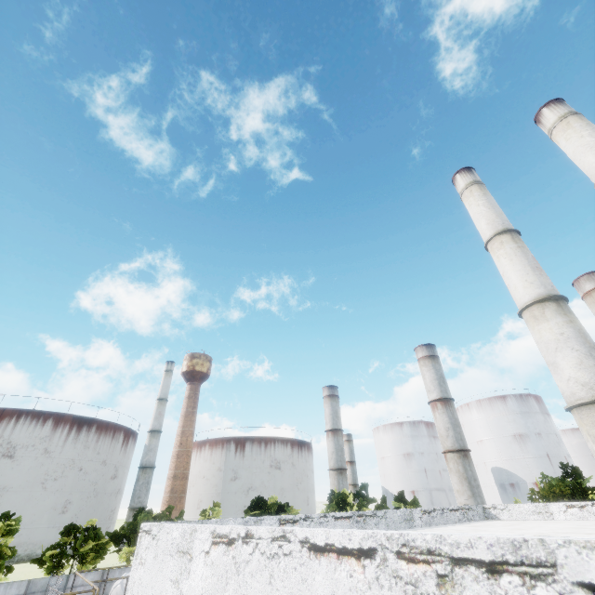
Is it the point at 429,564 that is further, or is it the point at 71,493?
the point at 71,493

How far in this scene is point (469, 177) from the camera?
2639cm

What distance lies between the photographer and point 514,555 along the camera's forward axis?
1.99 metres

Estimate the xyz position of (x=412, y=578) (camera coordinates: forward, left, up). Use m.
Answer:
(2.41, -0.93, -2.28)

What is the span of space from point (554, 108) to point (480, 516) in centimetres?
2846

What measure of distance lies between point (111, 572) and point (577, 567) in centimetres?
4244

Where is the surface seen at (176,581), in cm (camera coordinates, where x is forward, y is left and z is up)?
(528, 215, -504)

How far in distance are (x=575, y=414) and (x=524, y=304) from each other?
667 centimetres

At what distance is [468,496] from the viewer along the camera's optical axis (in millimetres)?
58969

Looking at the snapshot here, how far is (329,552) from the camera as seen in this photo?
3.08 m

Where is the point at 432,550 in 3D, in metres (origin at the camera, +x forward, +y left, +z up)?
(2.37, -1.08, -2.02)

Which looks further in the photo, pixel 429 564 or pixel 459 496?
pixel 459 496

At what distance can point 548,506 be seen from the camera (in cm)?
1477

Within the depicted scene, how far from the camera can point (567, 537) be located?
1901 mm

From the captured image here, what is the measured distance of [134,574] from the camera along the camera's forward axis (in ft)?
22.4

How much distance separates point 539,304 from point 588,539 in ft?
70.8

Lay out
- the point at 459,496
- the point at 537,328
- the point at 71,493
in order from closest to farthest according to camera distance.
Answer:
1. the point at 537,328
2. the point at 459,496
3. the point at 71,493

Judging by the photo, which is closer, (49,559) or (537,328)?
(537,328)

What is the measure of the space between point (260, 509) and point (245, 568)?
41082 mm

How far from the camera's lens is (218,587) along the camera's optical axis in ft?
14.2

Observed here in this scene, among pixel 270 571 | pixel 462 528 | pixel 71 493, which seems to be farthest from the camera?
pixel 71 493

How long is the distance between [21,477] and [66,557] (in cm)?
6052

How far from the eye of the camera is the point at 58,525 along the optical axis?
71062mm
